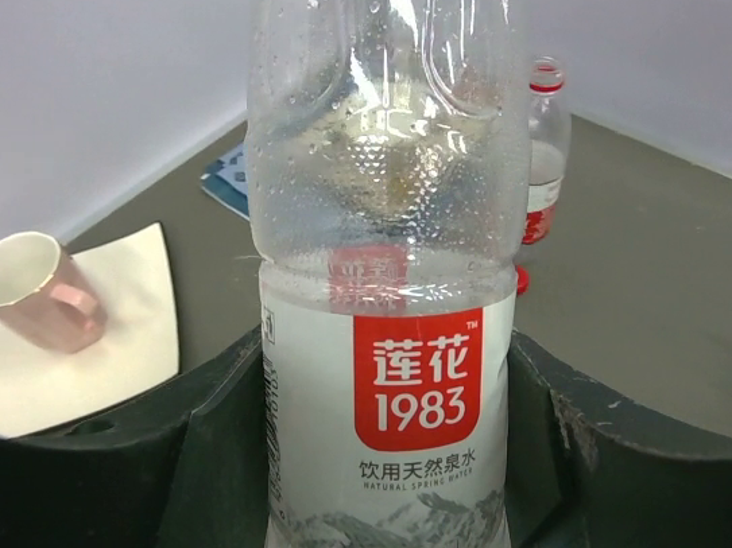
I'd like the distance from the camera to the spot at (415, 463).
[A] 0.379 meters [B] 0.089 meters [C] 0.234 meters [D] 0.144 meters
[B]
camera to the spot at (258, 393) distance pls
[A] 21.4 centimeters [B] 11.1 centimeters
[B]
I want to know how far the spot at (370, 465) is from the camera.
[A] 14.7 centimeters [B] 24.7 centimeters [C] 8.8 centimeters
[C]
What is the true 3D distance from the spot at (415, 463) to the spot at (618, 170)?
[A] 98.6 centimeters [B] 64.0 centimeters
[B]
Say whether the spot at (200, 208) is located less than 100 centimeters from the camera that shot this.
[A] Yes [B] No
[A]
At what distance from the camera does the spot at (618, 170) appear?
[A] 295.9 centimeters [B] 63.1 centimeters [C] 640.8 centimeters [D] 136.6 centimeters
[B]
